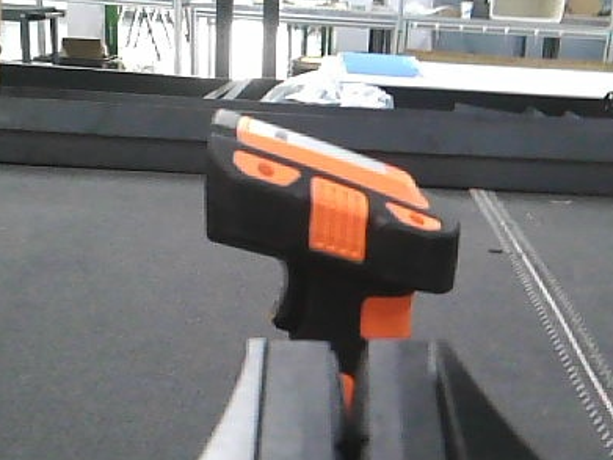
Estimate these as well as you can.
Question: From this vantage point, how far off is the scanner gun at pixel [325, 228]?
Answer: 27.8 cm

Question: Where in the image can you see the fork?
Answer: No fork in view, so I can't say.

